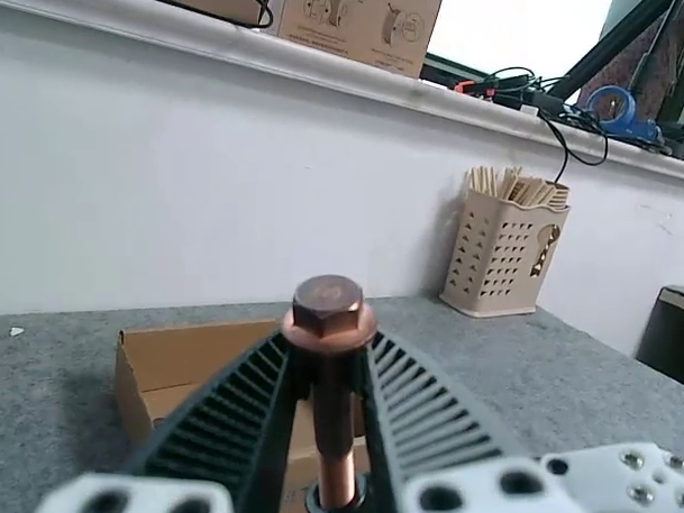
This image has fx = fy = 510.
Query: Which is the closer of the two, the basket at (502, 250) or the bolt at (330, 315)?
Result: the bolt
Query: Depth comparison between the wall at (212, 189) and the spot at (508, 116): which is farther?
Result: the spot at (508, 116)
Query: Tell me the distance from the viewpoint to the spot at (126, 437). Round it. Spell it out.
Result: thirteen inches
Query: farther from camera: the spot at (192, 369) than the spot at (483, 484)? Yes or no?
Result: yes
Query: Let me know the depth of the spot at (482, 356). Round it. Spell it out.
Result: twenty-four inches
